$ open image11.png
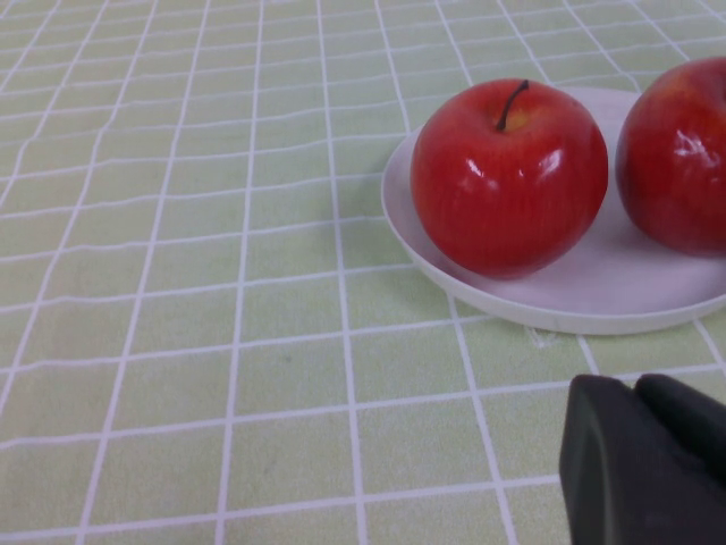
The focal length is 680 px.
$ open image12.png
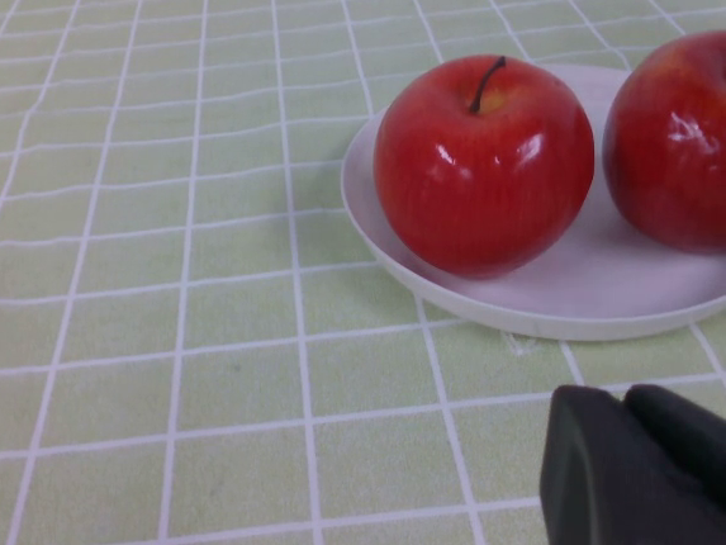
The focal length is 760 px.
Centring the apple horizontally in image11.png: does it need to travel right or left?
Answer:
left
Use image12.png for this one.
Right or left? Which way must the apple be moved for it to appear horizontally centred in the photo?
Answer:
left
